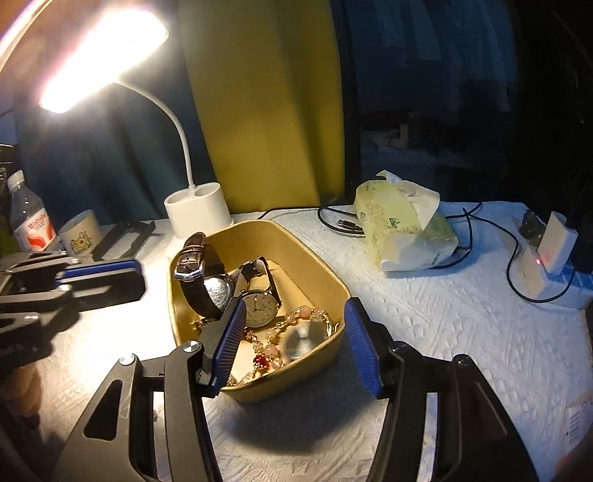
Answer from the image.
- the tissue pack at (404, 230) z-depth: 7.5 inches.
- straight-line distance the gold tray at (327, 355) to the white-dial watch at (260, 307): 2.8 inches.
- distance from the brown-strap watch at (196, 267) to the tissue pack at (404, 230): 7.0 inches.
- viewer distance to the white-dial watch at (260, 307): 6.9 inches.
